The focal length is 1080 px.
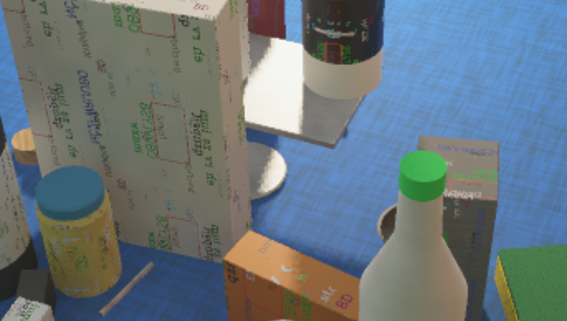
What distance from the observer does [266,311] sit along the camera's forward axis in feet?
3.055

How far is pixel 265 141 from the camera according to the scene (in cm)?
117.2

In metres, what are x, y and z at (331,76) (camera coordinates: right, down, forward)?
(0.044, -0.077, 0.992)

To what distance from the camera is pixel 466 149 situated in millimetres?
867

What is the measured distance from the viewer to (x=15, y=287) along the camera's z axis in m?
1.009

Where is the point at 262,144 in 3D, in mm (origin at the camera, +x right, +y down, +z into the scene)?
(-23, -17, 1156)

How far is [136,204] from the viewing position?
1.019 meters

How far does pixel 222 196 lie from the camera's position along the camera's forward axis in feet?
3.198

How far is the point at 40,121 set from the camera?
98.6 cm

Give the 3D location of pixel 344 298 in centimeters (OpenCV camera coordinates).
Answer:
(5.0, 11.3, 88.4)

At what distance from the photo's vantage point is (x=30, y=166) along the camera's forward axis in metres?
1.152

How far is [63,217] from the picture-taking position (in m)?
0.936
